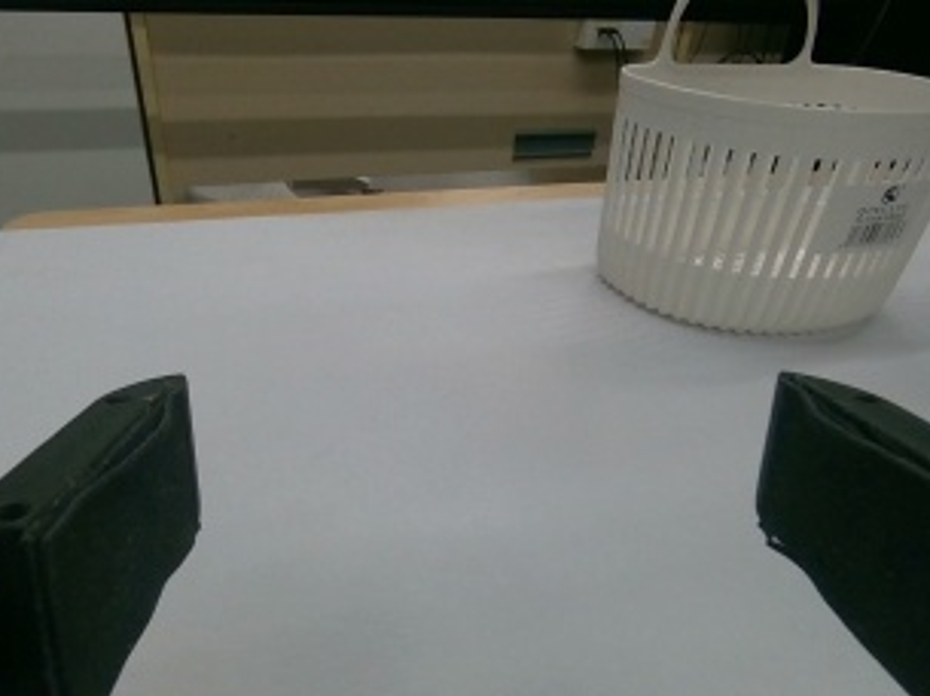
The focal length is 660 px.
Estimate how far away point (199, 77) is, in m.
1.280
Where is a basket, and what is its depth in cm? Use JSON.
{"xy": [788, 209], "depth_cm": 26.8}
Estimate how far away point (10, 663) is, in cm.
6.1
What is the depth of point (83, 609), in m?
0.065
